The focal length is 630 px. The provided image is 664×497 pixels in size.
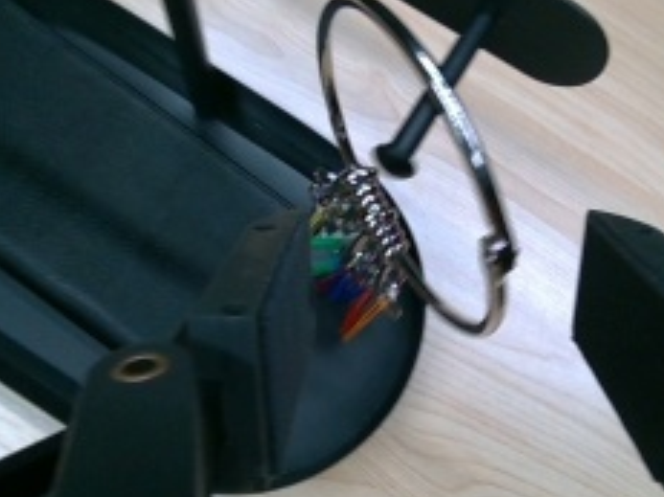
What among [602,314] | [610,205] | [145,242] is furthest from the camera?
[610,205]

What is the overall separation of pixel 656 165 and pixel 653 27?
0.09 m

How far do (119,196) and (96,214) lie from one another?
1.2 centimetres

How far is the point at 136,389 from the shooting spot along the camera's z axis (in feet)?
0.22

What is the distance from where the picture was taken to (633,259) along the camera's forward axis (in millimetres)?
82

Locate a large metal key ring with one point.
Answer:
(475, 156)

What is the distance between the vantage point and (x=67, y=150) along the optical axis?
286 millimetres

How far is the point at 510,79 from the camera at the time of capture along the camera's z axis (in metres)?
0.33

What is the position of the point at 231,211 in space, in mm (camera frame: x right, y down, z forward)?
(-44, -17, 283)

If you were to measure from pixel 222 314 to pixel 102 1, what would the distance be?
0.27 m

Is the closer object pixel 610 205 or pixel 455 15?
pixel 455 15

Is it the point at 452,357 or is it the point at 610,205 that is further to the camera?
the point at 610,205

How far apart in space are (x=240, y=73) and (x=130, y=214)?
0.09 meters

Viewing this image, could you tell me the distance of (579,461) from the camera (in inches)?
11.14

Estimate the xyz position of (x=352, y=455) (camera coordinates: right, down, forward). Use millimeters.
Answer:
(10, 92, 279)

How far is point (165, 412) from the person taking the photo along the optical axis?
6.4 centimetres

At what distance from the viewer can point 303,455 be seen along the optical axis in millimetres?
275

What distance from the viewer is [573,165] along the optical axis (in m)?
0.32
